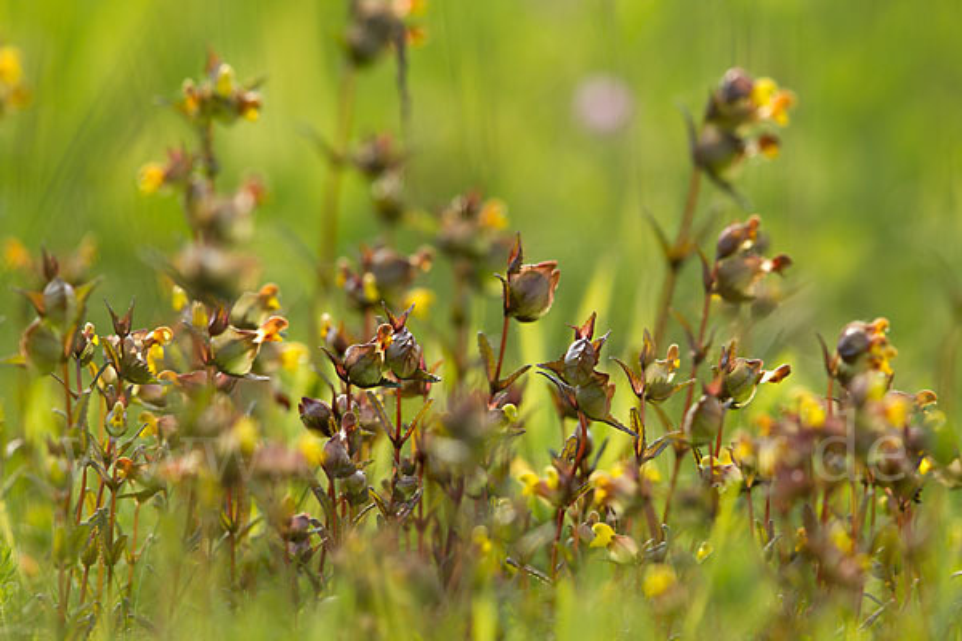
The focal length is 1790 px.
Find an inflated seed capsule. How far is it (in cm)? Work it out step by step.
Position in the image: (531, 290)
Edges: (512, 316), (553, 262)
Span in pixels = √((553 - 512)² + (316 - 262)²) = 68 px
Real span ≈ 1.4 cm
Depth = focal length · real span / span in pixels = 1790 · 1.4 / 68 = 36.9 cm
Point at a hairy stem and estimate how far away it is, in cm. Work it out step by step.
Position in the image: (677, 257)
Edges: (656, 343), (698, 169)
Span in pixels = √((698 - 656)² + (343 - 169)²) = 179 px
Real span ≈ 4.4 cm
Depth = focal length · real span / span in pixels = 1790 · 4.4 / 179 = 44.0 cm
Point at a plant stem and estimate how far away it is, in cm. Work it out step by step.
Position in the image: (337, 173)
Edges: (323, 289), (350, 64)
Span in pixels = √((350 - 323)² + (289 - 64)²) = 227 px
Real span ≈ 6.8 cm
Depth = focal length · real span / span in pixels = 1790 · 6.8 / 227 = 53.6 cm
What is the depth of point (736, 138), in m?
0.44
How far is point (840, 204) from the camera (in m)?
0.70
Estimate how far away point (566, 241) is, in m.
0.68
